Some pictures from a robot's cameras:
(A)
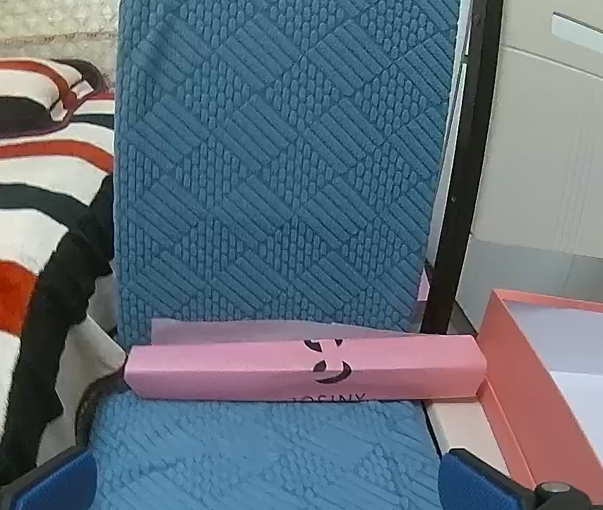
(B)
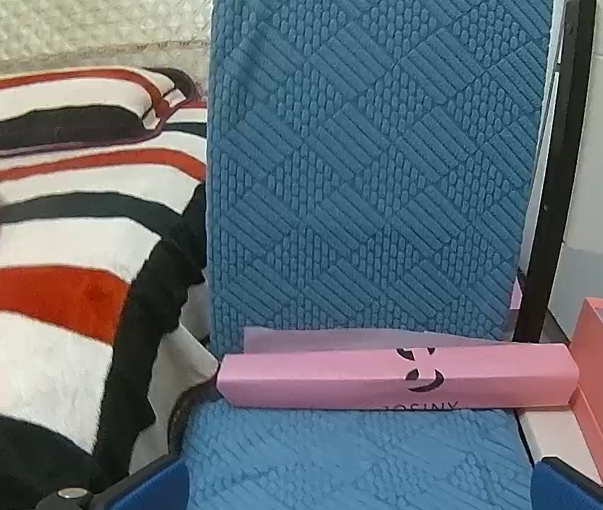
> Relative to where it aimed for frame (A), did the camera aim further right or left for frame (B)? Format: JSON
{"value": "left"}
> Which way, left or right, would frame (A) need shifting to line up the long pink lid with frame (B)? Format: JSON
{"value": "right"}
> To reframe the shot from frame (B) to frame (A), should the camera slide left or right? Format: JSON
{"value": "right"}
